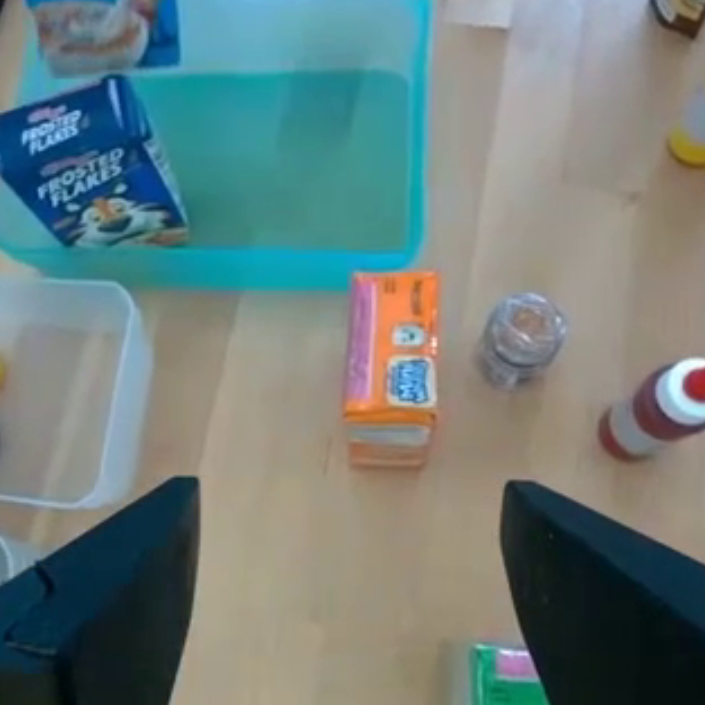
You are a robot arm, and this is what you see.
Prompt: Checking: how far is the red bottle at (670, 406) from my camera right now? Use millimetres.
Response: Somewhere near 326 millimetres.

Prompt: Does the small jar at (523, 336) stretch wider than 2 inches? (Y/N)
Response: N

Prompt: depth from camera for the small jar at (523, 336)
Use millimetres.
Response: That's 377 millimetres.

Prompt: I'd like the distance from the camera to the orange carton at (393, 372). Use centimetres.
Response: 31.1 centimetres from the camera.

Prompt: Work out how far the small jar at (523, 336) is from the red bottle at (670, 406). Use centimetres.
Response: About 7.9 centimetres.

